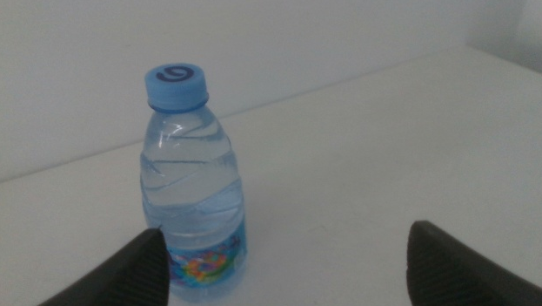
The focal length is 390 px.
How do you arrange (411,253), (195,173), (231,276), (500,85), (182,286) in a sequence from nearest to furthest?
(411,253) → (195,173) → (182,286) → (231,276) → (500,85)

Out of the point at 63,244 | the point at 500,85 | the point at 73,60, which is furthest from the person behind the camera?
the point at 500,85

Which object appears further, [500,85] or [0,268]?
[500,85]

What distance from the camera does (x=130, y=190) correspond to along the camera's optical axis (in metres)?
0.39

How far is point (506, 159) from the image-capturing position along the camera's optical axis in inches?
16.32

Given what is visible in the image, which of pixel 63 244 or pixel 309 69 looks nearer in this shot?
pixel 63 244

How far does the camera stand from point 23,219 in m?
0.36

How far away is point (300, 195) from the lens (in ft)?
1.25

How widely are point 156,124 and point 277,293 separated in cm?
16.2

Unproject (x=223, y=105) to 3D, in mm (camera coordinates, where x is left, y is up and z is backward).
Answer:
(61, 61, -501)

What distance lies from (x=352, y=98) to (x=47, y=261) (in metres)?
0.40

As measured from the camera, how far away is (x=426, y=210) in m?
0.36

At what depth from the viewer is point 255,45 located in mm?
479

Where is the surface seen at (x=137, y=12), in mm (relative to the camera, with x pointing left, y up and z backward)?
(132, 138, -391)

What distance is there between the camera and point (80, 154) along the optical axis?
0.44 m

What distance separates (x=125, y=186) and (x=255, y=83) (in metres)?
0.21

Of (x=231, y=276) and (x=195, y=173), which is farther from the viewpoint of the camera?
(x=231, y=276)

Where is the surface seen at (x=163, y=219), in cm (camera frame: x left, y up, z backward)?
(6.3, -3.9, -23.3)

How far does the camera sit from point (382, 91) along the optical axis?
55.0 cm

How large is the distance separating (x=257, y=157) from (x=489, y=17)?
20.33 inches

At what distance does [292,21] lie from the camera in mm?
487

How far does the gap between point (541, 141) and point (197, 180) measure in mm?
405

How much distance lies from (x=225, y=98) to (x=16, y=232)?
263 millimetres
